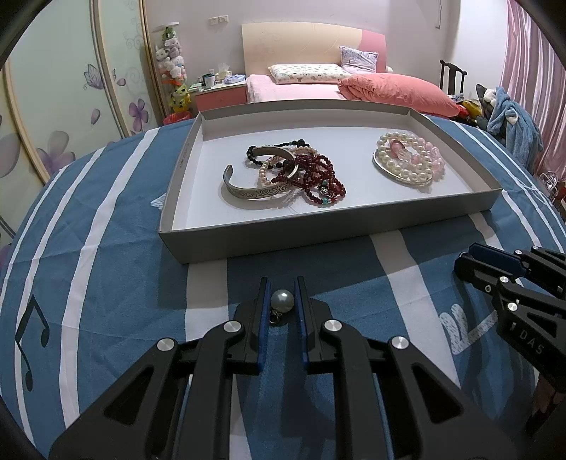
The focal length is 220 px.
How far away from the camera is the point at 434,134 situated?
0.774 ft

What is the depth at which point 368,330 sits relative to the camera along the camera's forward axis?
0.11 m

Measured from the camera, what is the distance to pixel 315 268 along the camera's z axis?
5.34 inches

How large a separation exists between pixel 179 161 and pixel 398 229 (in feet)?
0.61

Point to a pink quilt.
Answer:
(396,91)

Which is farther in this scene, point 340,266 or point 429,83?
point 429,83

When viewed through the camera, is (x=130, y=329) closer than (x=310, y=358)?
No

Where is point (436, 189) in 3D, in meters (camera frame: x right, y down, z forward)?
(0.162, -0.042, 0.184)

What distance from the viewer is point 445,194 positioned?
18.0 cm

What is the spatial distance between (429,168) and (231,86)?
1788 mm

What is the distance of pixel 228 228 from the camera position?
0.378 ft

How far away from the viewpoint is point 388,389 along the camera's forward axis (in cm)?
5.1

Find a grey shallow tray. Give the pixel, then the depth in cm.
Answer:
[276, 231], 12.5 cm

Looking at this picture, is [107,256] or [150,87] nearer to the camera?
[107,256]

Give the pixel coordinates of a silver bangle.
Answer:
[387,173]

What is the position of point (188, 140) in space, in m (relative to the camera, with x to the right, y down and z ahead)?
(-0.093, -0.089, 0.191)

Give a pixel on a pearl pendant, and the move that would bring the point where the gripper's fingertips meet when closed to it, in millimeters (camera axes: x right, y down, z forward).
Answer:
(281,300), offset (0, 4, -17)

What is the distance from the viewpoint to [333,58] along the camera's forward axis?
1592mm

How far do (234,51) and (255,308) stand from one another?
7.209ft

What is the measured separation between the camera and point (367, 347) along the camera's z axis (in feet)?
0.21

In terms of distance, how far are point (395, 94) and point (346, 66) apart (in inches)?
41.43
